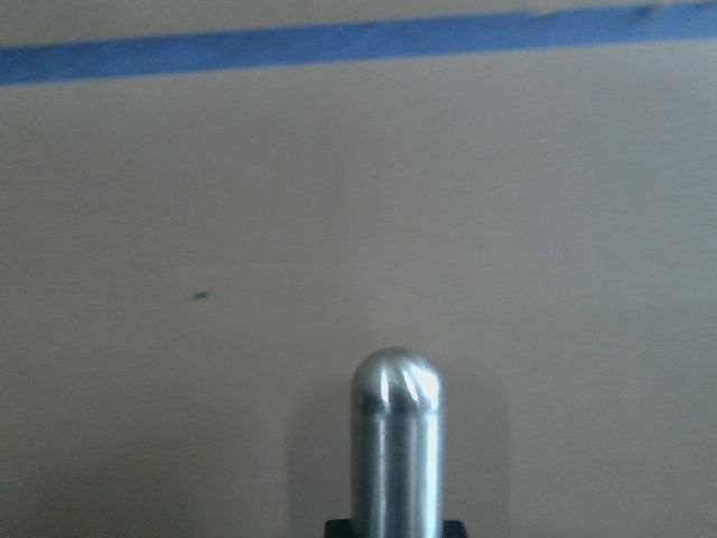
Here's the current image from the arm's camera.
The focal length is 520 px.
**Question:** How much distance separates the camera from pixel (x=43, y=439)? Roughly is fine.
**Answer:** Its depth is about 6 inches.

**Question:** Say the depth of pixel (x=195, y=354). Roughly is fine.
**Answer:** Maybe 6 inches.

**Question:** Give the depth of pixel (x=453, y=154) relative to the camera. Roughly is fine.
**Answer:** Maybe 6 inches.

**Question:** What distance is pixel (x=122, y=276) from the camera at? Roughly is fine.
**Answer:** I'd say 6 inches.

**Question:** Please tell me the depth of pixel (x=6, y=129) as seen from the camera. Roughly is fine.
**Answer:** That's 6 inches.

